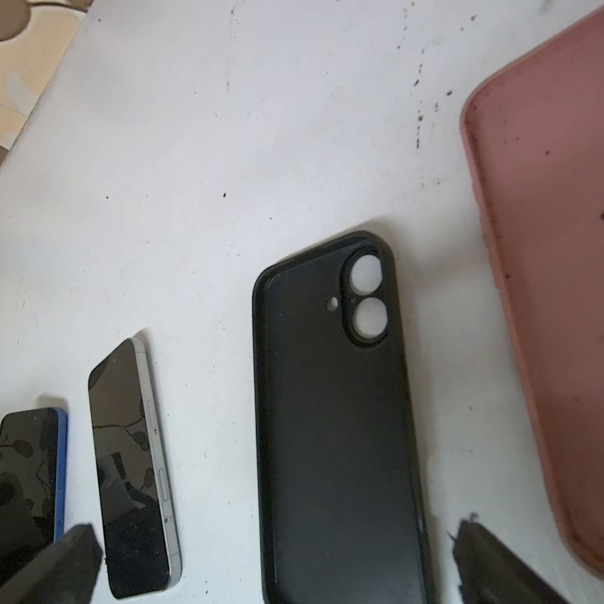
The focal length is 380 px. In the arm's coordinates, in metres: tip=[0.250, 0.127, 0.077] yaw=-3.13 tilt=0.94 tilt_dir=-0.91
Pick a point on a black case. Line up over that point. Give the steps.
Black case: pixel (347, 566)
Where the gripper would land: (381, 505)
Offset right in the picture ≈ -0.016 m
Offset up in the picture ≈ -0.024 m
Picture right, in the arm's axes = (cos(yaw), sin(yaw)) = (cos(-3.13), sin(-3.13)) = (-1.000, -0.012)
Picture up, in the arm's axes = (-sin(yaw), cos(yaw)) = (0.012, -1.000)
Move = offset right · picture right + offset up · picture up = -0.016 · (-1.000, -0.012) + (-0.024) · (0.012, -1.000) = (0.016, 0.024) m
Target = tip + move = (0.250, 0.127) + (0.016, 0.024) = (0.266, 0.151) m
Length of the move = √(0.016² + 0.024²) = 0.029 m
Lined up to begin with (within 0.02 m)? 0.029 ≥ 0.02, so no
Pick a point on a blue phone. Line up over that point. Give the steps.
Blue phone: pixel (30, 469)
Where the gripper would land: (381, 505)
Offset right in the picture ≈ -0.324 m
Offset up in the picture ≈ -0.007 m (measured in the arm's xy plane; from this camera angle, the point appears above the landing spot)
Picture right, in the arm's axes = (cos(yaw), sin(yaw)) = (cos(-3.13), sin(-3.13)) = (-1.000, -0.012)
Picture up, in the arm's axes = (-sin(yaw), cos(yaw)) = (0.012, -1.000)
Move = offset right · picture right + offset up · picture up = -0.324 · (-1.000, -0.012) + (-0.007) · (0.012, -1.000) = (0.324, 0.011) m
Target = tip + move = (0.250, 0.127) + (0.324, 0.011) = (0.574, 0.138) m
Length of the move = √(0.324² + 0.011²) = 0.324 m
Lined up to begin with (within 0.02 m)? 0.324 ≥ 0.02, so no
